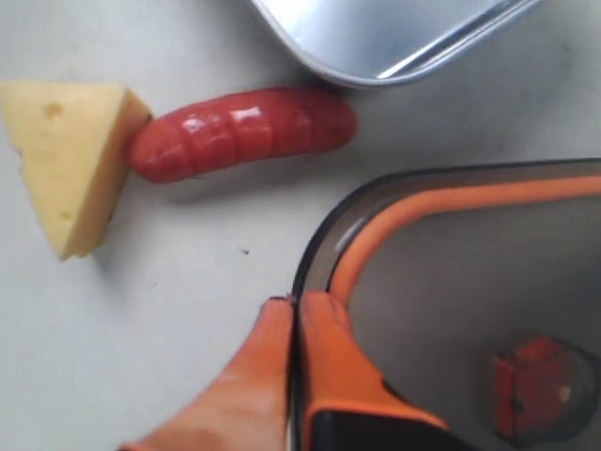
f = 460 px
Estimate the true distance between point (132, 195) and point (260, 368). Point (132, 195) and point (260, 368) sit about 14.6cm from each other.
Compared with point (81, 90), is point (212, 426) farther from the camera? nope
Is it point (132, 195) or point (260, 368) that's closer to the camera? Out of point (132, 195) and point (260, 368), closest to the camera is point (260, 368).
How far off is point (157, 420) from point (212, 426)? The actual distance between point (212, 426) and point (157, 420) is close to 16.0cm.
Estimate how far from the lens point (213, 345) is. In this image, the depth of point (213, 345) is roughly 20.5cm.
